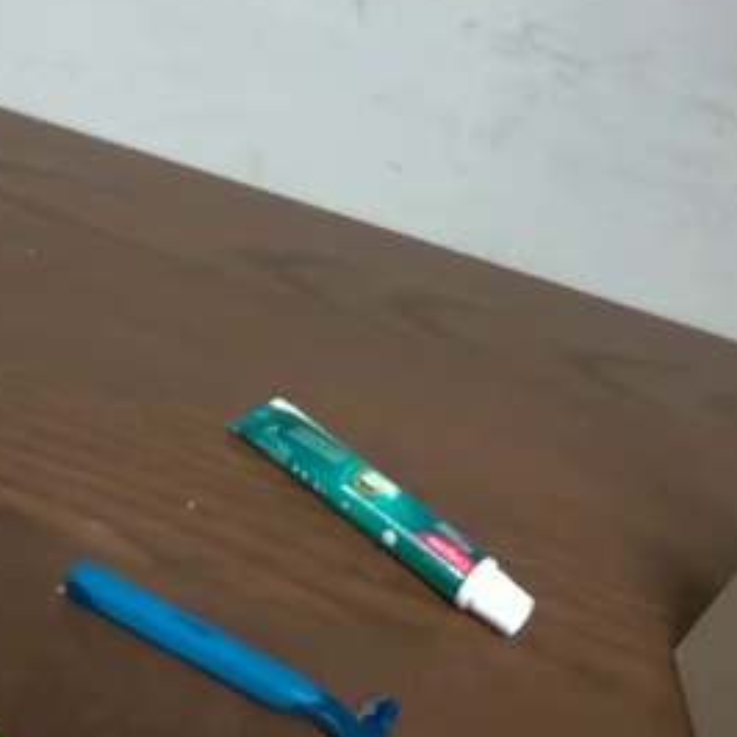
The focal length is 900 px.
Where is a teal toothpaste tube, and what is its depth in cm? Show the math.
Location: (414, 536)
Opposite edges: (256, 411), (524, 621)
Size in the image = √((524 − 256)² + (621 − 411)²) = 340 px
Real size ≈ 14.0 cm
Distance = focal length × real size ÷ size in the image = 900 × 14.0 ÷ 340 = 37.1 cm
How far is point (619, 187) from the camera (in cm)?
58.3
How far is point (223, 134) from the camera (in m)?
0.591
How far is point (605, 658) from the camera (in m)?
0.344
